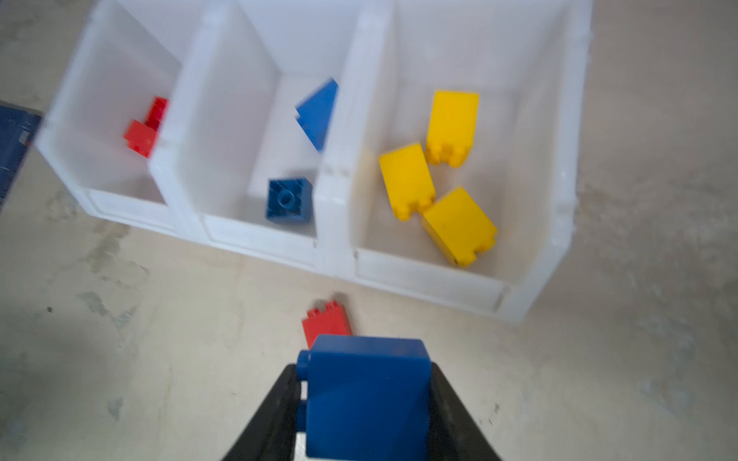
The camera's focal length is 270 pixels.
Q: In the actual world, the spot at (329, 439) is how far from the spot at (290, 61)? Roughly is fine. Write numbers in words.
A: Twenty-seven centimetres.
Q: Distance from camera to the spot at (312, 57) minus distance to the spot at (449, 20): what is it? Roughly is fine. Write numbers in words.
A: Six centimetres.
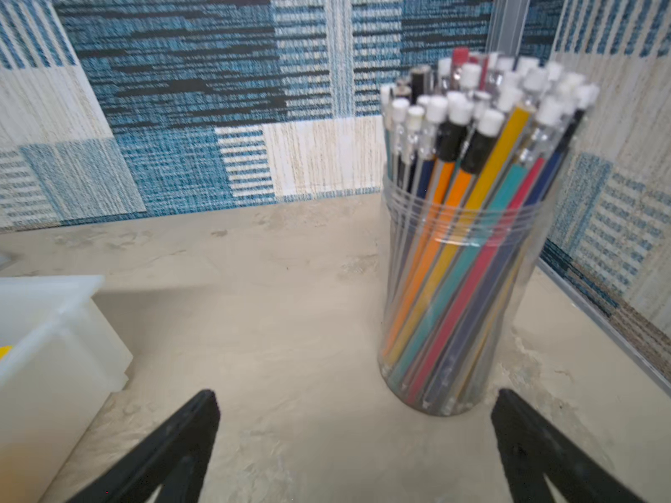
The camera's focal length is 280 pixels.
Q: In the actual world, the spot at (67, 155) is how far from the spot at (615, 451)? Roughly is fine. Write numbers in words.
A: Sixty-eight centimetres.
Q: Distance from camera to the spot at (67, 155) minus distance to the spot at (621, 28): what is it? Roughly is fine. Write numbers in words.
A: Twenty centimetres.
